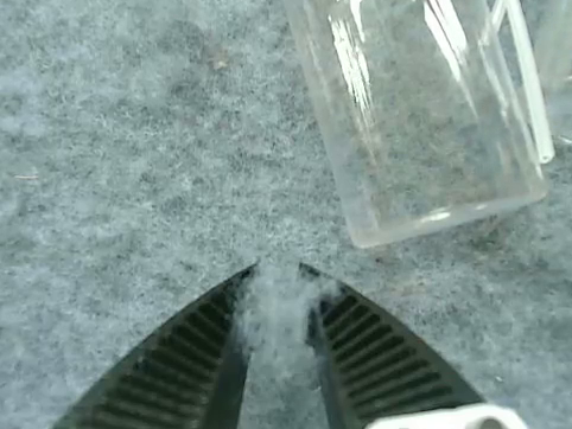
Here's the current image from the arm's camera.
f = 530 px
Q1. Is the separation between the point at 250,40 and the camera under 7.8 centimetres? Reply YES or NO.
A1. NO

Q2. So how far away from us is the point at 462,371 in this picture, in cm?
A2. around 13.5 centimetres

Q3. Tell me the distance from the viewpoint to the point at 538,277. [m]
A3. around 0.135 metres

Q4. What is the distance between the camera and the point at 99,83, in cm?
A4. around 14.5 centimetres

